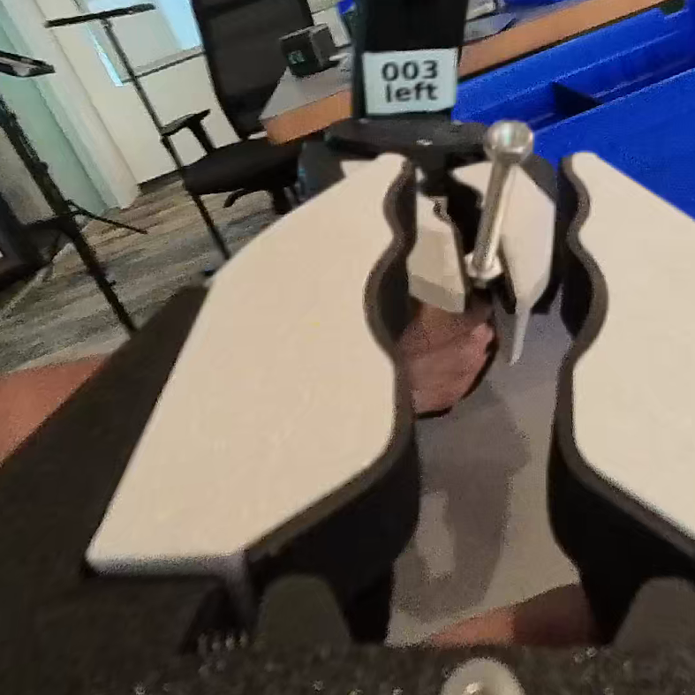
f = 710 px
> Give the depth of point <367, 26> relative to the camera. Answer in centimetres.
26.8cm.
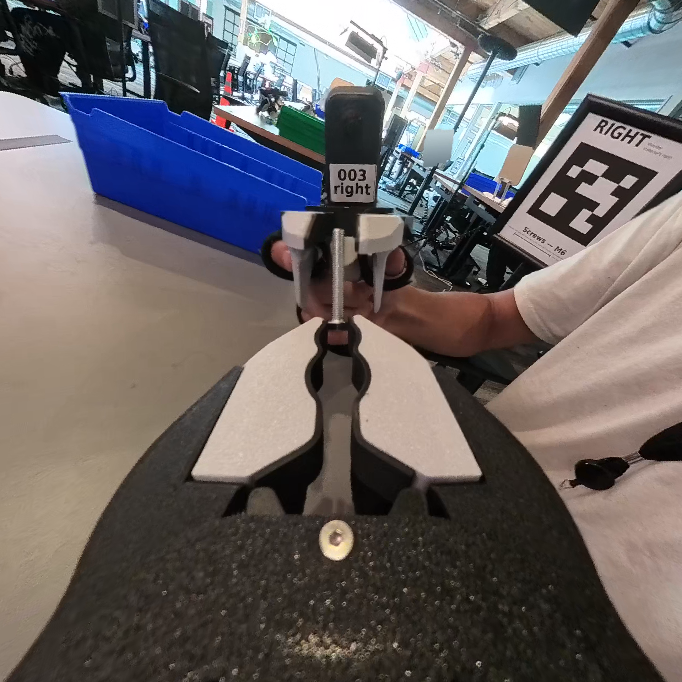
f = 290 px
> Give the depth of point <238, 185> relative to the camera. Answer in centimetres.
35.6cm.
